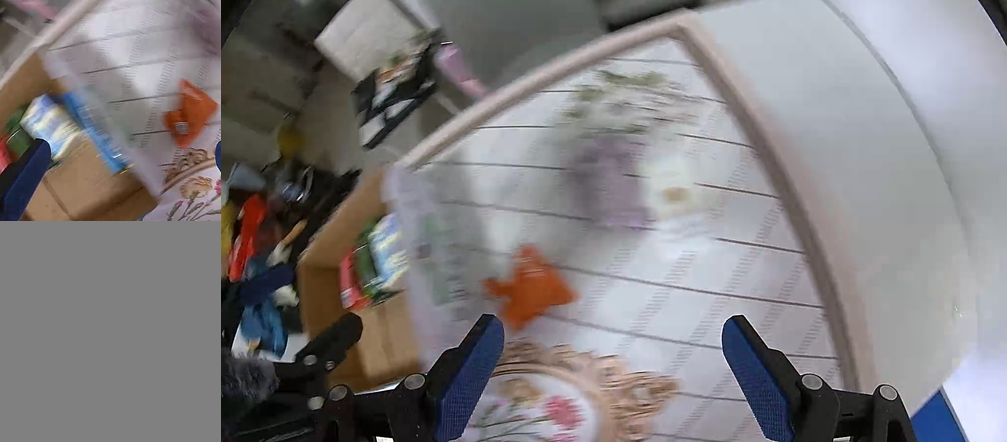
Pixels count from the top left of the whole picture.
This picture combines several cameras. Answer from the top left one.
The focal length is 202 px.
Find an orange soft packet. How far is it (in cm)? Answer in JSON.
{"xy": [188, 116], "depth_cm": 30.2}
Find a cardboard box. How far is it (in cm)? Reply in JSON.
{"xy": [77, 192], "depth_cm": 32.5}
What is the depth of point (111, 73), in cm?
34.7
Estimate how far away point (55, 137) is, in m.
0.295
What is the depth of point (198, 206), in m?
0.292
